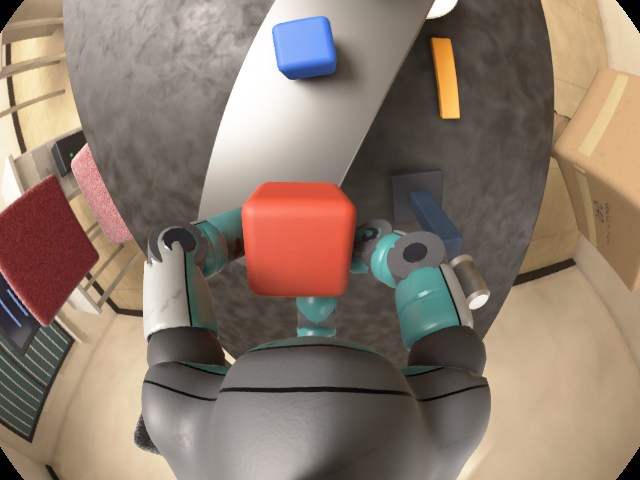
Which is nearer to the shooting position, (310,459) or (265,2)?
(310,459)

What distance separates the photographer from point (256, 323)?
1.921ft

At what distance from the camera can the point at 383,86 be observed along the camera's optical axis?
0.525 ft

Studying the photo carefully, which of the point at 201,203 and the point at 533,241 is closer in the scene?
the point at 201,203

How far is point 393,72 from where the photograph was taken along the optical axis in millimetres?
153

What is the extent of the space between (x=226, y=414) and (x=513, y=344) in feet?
6.044

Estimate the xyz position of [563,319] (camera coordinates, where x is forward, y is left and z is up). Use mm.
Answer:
(985, -1909, -623)

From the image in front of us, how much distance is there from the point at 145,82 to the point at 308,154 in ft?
1.108

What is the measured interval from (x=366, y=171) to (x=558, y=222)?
2.015 m

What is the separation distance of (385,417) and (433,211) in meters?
0.285

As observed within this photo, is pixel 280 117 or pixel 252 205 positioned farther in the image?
pixel 280 117

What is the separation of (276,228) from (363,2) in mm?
213

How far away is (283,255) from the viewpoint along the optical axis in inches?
3.20

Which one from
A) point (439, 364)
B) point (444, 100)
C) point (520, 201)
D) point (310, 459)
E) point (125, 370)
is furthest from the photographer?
point (125, 370)

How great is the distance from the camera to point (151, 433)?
0.029 m

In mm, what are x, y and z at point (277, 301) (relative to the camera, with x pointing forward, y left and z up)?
(518, 99, -144)

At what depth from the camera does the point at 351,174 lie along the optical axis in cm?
33.1

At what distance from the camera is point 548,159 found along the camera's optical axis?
0.859ft

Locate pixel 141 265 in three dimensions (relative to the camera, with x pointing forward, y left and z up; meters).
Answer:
(1.667, 1.649, -0.235)

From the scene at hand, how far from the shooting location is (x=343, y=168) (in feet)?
0.650

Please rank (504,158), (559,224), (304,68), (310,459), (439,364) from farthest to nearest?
(559,224) → (504,158) → (304,68) → (439,364) → (310,459)

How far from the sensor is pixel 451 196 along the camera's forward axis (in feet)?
1.104

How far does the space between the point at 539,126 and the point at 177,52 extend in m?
0.605
